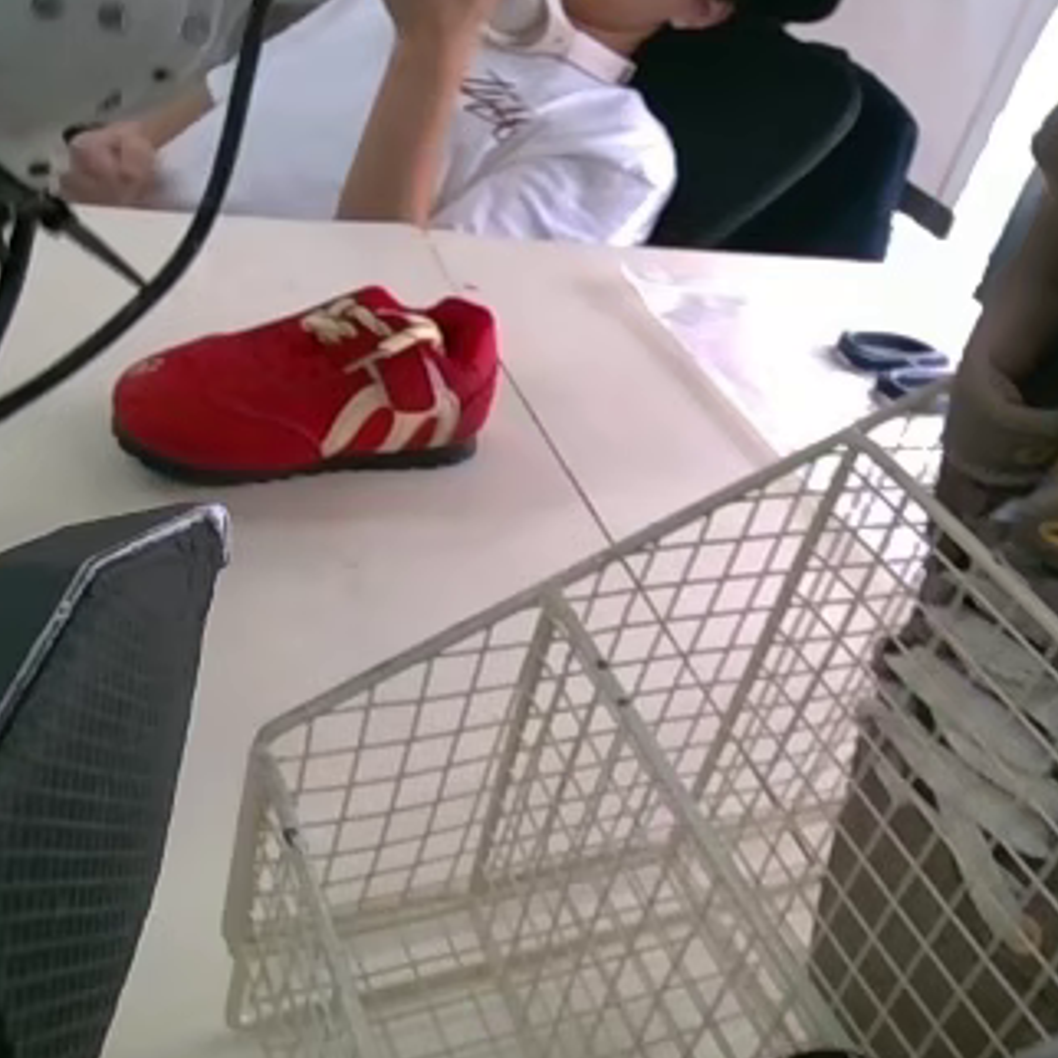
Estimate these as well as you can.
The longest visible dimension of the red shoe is 161 millimeters.
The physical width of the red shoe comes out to 64 millimeters.
